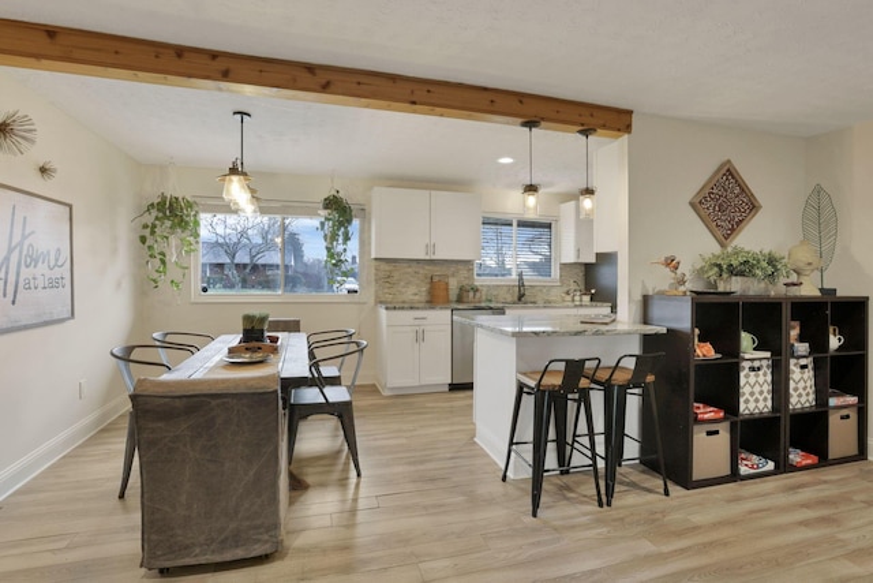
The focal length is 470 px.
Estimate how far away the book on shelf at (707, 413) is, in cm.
275.8
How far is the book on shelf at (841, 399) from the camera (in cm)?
309.0
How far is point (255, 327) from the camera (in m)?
2.951
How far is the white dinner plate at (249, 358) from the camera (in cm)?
248.6
